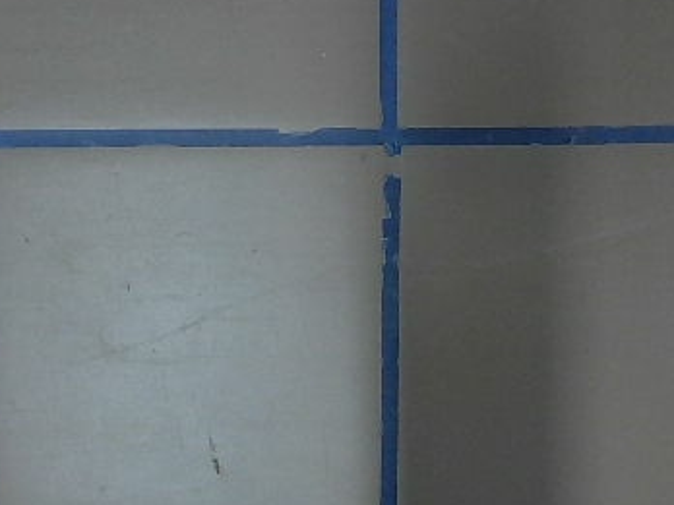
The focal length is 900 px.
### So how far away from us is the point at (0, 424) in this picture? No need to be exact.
About 53 cm

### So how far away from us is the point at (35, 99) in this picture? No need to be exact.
About 50 cm

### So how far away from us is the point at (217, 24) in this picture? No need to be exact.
About 50 cm

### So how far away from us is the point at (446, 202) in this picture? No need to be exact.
About 51 cm

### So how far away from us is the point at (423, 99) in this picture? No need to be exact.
About 50 cm

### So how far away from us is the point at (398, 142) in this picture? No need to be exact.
About 51 cm

